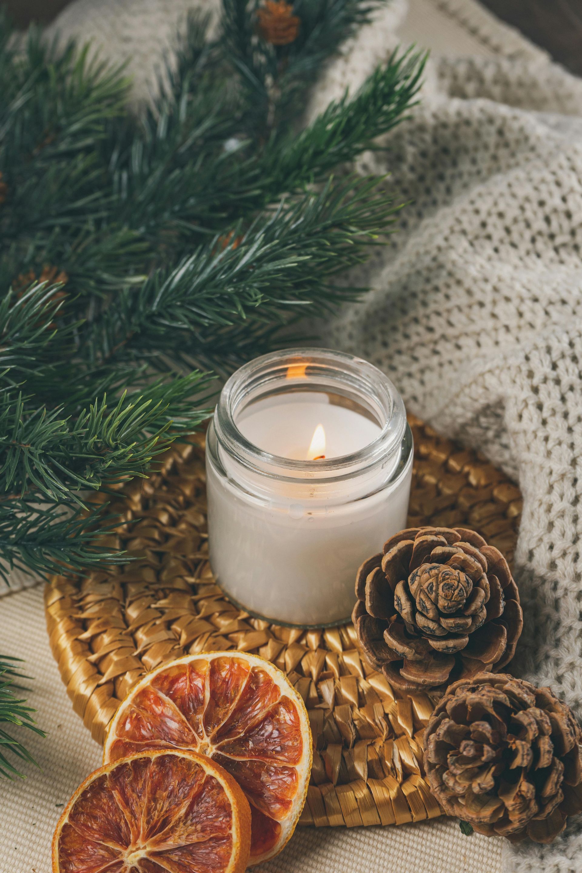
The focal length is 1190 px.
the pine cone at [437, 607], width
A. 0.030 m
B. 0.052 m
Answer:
B. 0.052 m
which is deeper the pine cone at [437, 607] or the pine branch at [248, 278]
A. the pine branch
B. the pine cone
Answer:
A. the pine branch
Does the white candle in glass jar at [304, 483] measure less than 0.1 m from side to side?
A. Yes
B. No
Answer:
A. Yes
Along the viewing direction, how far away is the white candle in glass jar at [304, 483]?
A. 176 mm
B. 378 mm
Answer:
B. 378 mm
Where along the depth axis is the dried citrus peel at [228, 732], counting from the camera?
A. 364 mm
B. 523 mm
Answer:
A. 364 mm
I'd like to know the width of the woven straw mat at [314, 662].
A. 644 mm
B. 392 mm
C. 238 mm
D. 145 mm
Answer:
D. 145 mm
